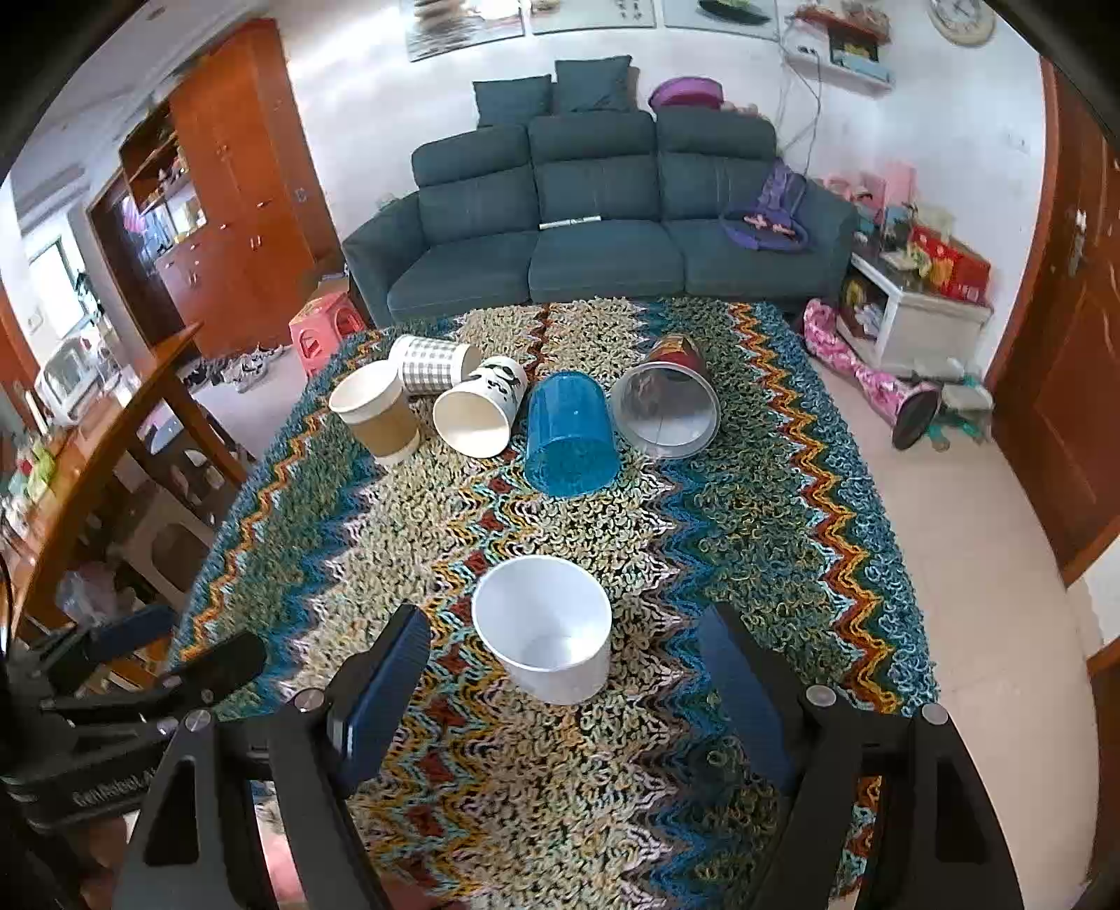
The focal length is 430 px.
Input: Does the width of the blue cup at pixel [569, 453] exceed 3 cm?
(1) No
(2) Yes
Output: (2)
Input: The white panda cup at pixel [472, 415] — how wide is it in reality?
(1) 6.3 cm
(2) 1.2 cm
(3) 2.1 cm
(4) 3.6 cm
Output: (1)
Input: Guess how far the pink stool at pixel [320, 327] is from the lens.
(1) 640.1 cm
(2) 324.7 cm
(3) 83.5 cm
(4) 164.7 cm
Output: (4)
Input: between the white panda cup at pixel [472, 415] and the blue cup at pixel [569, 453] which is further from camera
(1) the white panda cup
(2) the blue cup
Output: (1)
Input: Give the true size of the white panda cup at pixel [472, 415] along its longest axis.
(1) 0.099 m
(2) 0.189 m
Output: (1)
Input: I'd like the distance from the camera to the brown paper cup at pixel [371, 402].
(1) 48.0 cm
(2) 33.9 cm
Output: (2)
